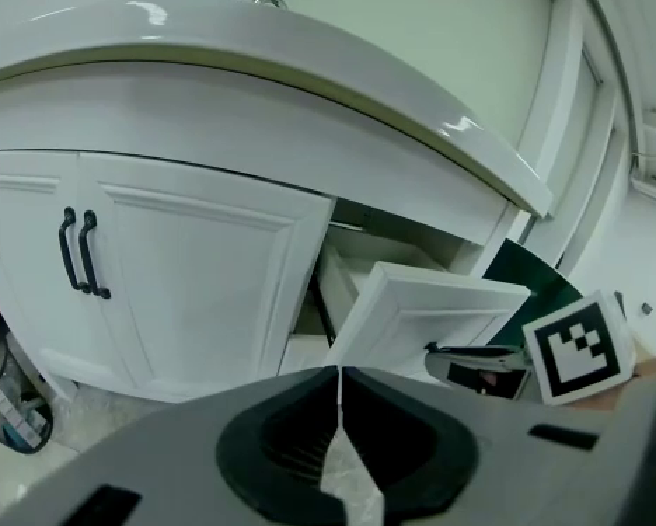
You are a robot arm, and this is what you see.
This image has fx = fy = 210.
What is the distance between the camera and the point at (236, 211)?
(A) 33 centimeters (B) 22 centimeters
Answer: B
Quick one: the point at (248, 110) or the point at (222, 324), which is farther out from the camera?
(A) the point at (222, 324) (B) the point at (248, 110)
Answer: A
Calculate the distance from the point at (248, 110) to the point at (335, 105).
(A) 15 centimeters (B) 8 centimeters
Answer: B
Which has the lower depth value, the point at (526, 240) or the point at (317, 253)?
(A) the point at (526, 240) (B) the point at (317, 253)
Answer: B
